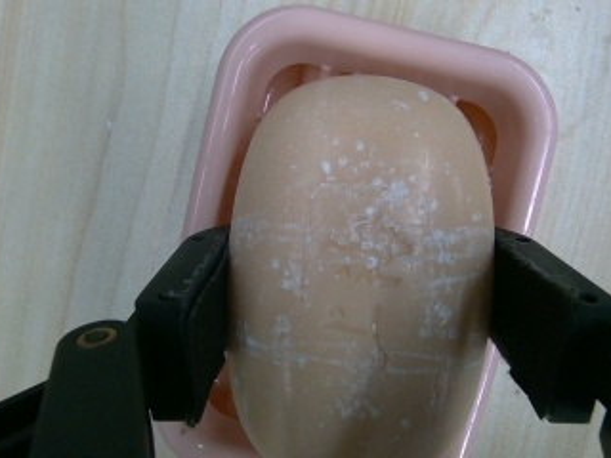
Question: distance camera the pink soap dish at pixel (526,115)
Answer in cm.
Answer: 10 centimeters

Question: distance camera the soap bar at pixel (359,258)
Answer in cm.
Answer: 7 centimeters

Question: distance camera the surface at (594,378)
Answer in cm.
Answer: 7 centimeters

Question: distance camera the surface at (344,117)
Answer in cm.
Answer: 8 centimeters

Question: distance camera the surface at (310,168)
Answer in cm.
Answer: 7 centimeters

